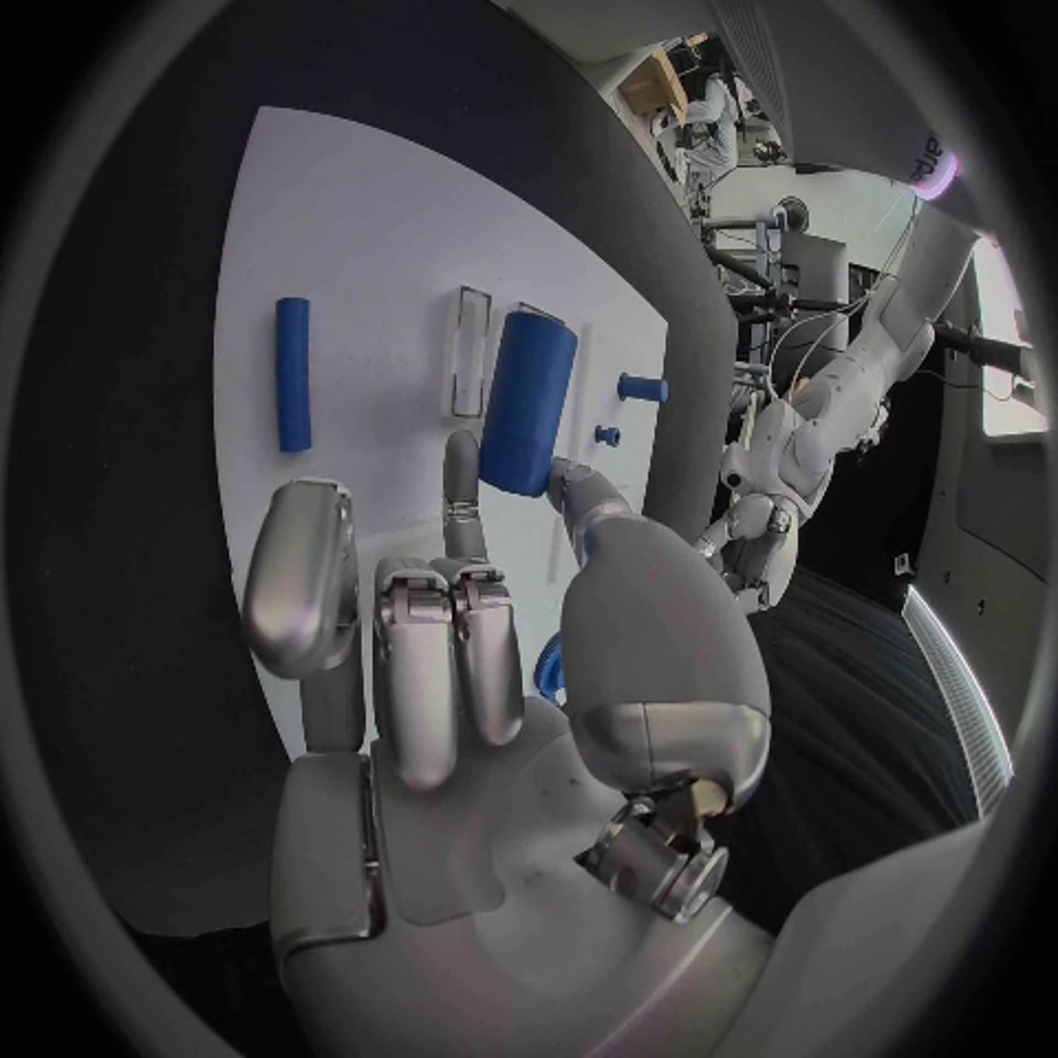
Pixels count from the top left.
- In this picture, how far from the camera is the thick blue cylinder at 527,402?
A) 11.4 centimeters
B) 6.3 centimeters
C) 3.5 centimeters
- A
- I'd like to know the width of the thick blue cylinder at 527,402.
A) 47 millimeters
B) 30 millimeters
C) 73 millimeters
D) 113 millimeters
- B
